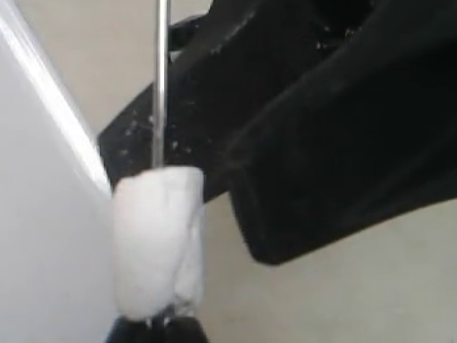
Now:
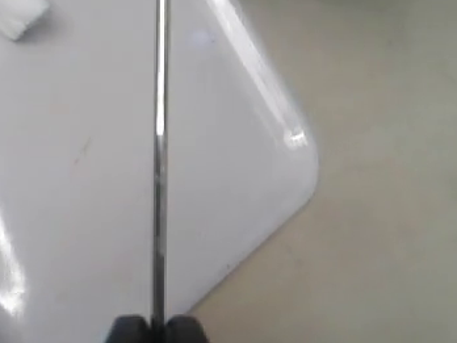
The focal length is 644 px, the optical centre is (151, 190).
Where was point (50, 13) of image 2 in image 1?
out of view
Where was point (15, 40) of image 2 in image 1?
out of view
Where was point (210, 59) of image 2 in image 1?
[91, 229]
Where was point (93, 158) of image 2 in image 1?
out of view
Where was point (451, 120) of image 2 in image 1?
[317, 269]
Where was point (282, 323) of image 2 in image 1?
out of view
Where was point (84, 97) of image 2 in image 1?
out of view
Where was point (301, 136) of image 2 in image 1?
hidden
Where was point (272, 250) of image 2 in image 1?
out of view
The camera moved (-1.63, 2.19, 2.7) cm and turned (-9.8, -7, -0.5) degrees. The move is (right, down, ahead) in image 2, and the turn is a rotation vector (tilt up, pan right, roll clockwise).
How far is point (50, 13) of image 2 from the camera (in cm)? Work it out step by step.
Same point in image 1: out of view, so can't triangulate
Depth ~ 23.4 cm
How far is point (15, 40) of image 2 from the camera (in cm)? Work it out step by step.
Same point in image 1: out of view, so can't triangulate
Depth ~ 21.9 cm
